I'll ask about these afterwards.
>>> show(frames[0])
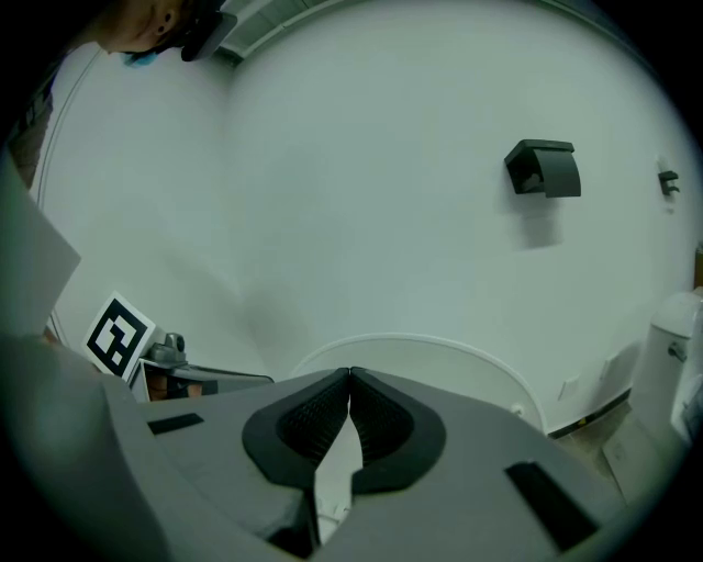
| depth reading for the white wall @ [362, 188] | 0.413 m |
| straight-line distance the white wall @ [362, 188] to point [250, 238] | 0.487 m |
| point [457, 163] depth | 0.315 m |
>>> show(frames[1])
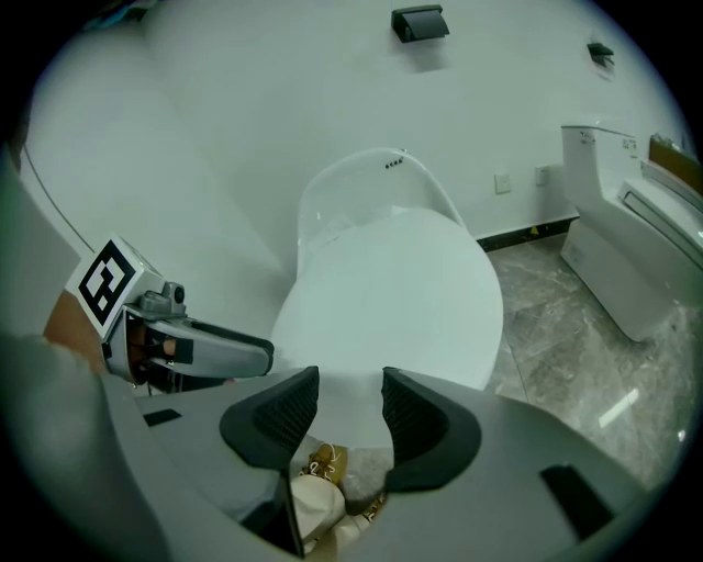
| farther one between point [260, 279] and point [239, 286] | point [260, 279] |
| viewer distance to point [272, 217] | 0.815 m |
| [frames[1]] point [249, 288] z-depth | 0.813 m |
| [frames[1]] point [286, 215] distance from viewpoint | 0.800 m |
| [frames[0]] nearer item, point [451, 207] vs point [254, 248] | point [451, 207] |
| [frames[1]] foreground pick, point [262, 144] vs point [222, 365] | point [222, 365] |
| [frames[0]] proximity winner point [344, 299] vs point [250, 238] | point [344, 299] |
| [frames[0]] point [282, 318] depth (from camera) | 0.600 m |
